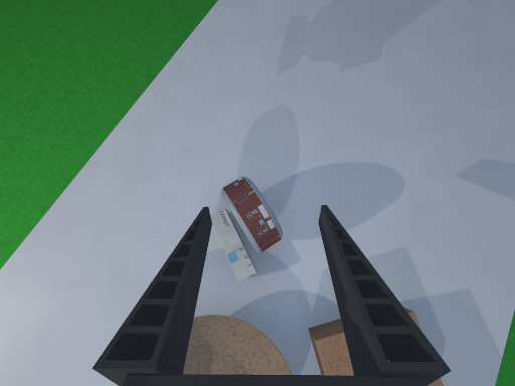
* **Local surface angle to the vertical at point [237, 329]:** 49 deg
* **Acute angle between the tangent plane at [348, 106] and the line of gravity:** 90 deg
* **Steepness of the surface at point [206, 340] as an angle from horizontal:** 30 deg
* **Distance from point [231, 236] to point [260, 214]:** 68 mm
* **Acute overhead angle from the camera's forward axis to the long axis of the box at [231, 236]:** 24 deg
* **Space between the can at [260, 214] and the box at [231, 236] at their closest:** 5 mm
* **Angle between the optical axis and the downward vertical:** 15 deg
